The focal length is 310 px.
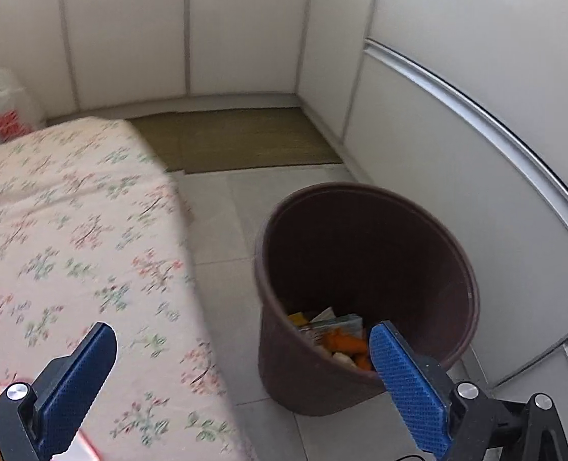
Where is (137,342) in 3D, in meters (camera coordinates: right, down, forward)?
(-0.129, 0.100, 0.245)

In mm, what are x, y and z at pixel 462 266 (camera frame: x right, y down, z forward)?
(219, 41, 336)

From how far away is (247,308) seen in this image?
22.85 inches

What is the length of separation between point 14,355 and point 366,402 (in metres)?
0.526

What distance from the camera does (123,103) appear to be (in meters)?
0.929

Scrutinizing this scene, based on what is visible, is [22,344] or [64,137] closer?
[22,344]

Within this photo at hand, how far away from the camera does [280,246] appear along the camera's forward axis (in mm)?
385

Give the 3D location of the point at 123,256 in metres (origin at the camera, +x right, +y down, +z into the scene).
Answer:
(-0.172, 0.028, 0.306)

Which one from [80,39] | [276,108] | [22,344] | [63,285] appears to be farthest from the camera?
[276,108]

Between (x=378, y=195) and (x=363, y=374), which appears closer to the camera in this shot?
(x=363, y=374)

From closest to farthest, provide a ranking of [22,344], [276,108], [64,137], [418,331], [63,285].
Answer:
[22,344] < [63,285] < [418,331] < [64,137] < [276,108]

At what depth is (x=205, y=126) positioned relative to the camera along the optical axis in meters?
1.020

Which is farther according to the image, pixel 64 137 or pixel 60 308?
pixel 64 137

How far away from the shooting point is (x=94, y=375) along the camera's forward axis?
0.078m

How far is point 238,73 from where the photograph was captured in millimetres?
999

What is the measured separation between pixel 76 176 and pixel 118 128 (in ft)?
0.511

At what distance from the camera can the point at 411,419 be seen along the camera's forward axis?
0.243ft

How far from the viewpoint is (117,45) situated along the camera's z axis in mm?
768

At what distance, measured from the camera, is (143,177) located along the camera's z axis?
0.403 meters

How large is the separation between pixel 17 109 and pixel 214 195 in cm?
70.0

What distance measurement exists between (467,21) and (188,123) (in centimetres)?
91.6

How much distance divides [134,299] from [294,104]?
1.085 meters

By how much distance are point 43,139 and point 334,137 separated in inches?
32.48
